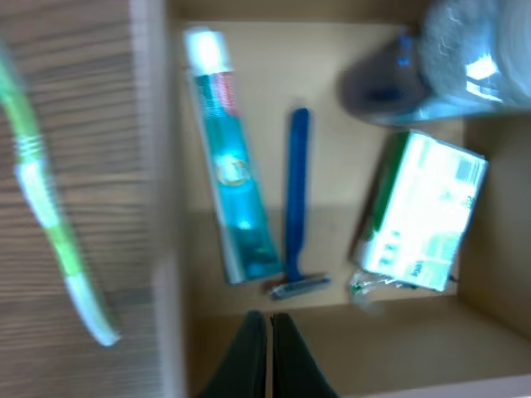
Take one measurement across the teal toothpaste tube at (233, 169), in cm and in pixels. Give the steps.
Real size ~ 14.6 cm
Edges: (208, 29), (254, 280)
Apparent size = sqrt((254 - 208)**2 + (280 - 29)**2) = 255 px
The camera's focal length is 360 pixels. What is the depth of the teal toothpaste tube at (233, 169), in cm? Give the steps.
Distance from the camera = focal length * real size / apparent size = 360 * 14.6 / 255 = 20.6 cm
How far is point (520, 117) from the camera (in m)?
0.188
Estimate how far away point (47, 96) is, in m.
0.201
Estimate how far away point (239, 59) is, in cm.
21.0
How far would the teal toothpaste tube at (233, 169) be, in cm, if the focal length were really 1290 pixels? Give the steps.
Distance from the camera = focal length * real size / apparent size = 1290 * 14.6 / 255 = 73.9 cm
